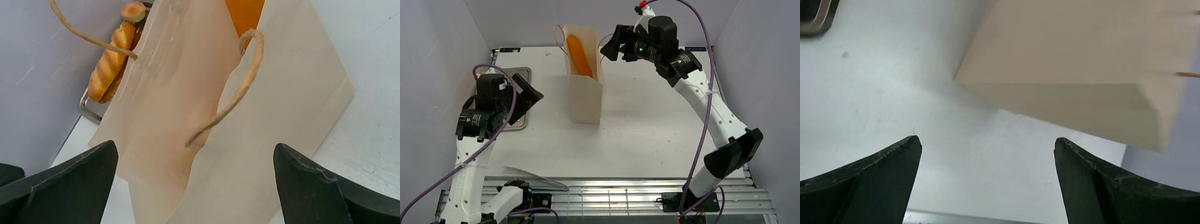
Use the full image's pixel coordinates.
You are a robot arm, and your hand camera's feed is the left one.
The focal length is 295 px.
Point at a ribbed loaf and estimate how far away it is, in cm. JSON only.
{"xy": [109, 66], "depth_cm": 73.2}
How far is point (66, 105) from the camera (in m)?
0.784
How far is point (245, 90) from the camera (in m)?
0.222
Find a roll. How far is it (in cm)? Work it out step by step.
Pixel: (133, 10)
Opposite edges: (134, 1), (134, 22)
Span in the image = 22 - 1 = 21 px
Real span ≈ 5.3 cm
Distance from the camera = focal length × real span / span in the image = 295 × 5.3 / 21 = 74.5 cm
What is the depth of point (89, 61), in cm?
78.0
